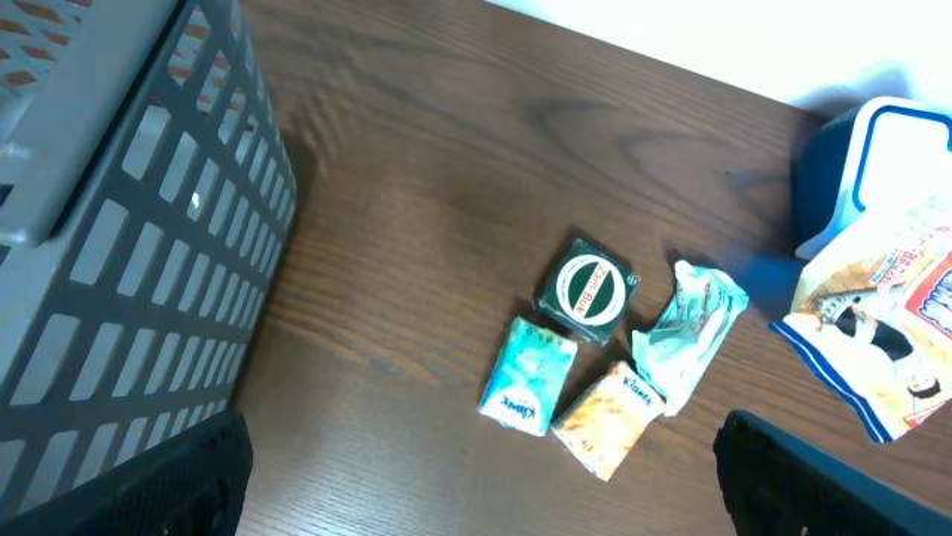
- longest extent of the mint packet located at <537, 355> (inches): 3.0
